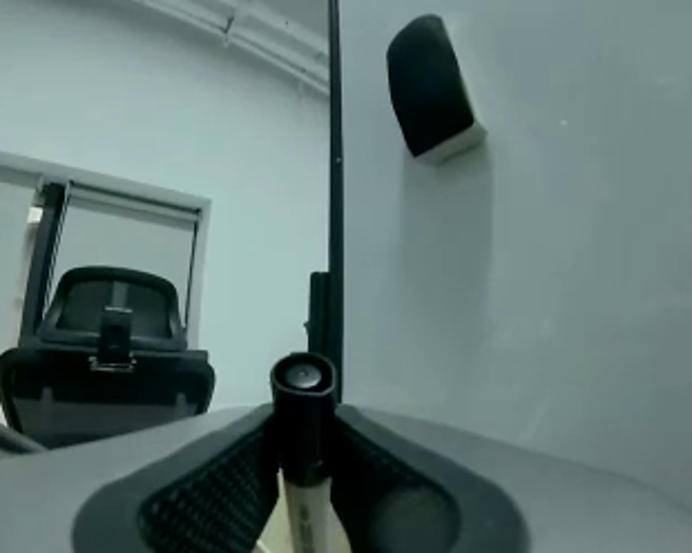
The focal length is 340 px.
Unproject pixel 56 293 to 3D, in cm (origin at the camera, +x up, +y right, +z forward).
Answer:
(-5.3, -65.8, 61.3)

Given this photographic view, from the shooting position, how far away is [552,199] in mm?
172

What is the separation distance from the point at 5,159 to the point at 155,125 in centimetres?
78.8

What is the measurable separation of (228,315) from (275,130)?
122.4cm

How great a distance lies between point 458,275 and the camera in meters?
0.217

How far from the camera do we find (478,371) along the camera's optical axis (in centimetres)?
19.9

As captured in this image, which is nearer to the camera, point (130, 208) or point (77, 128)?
point (77, 128)

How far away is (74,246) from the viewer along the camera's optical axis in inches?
53.39

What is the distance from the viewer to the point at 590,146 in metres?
0.155

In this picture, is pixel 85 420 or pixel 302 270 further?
pixel 302 270

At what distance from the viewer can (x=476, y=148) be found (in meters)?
0.211

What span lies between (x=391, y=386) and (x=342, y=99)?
29.4 cm

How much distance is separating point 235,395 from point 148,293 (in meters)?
1.177

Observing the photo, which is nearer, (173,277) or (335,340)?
(335,340)

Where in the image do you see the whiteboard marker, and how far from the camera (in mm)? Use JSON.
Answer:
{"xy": [304, 456], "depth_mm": 98}

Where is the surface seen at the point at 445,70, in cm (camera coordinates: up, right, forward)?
(13.3, 6.8, 19.6)

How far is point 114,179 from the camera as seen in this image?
1389 millimetres

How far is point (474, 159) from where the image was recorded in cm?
21.2
